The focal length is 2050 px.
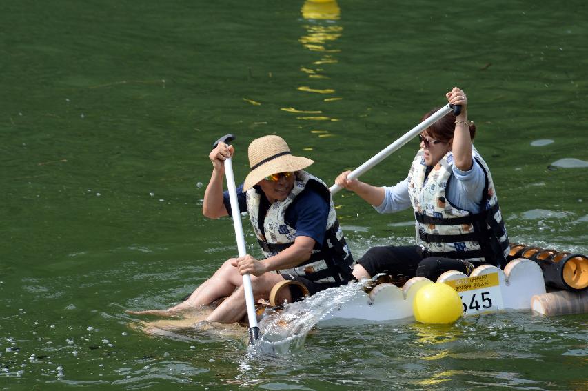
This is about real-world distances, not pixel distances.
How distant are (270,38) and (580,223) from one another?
38.6ft

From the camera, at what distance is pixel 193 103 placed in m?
22.2

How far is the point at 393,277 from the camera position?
42.1ft

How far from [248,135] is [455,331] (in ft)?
27.9

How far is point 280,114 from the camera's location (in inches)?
843

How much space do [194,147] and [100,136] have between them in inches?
40.4

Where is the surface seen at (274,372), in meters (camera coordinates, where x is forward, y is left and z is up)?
(10.68, 0.10, -0.92)

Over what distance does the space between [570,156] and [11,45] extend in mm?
8876

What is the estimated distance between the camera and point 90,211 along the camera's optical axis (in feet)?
54.7

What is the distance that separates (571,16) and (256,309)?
1750 cm

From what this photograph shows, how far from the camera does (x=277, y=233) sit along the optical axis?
39.4ft

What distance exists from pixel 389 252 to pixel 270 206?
1122 mm

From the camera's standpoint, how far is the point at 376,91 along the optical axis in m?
22.9

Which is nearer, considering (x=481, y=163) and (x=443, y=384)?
(x=443, y=384)

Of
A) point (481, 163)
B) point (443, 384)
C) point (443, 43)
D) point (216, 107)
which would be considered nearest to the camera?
point (443, 384)

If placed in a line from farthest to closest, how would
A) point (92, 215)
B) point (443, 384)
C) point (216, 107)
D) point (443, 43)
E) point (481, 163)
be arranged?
point (443, 43) → point (216, 107) → point (92, 215) → point (481, 163) → point (443, 384)

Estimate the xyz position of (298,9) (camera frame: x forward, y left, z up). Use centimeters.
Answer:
(3012, -6, 274)

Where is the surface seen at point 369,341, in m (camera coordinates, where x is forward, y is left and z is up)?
(11.57, -0.43, -0.82)

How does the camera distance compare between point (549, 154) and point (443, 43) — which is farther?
point (443, 43)

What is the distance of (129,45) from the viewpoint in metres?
26.0

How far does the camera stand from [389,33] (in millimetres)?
27328

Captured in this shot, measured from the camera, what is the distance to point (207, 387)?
10.3m

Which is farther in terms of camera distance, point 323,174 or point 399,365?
point 323,174
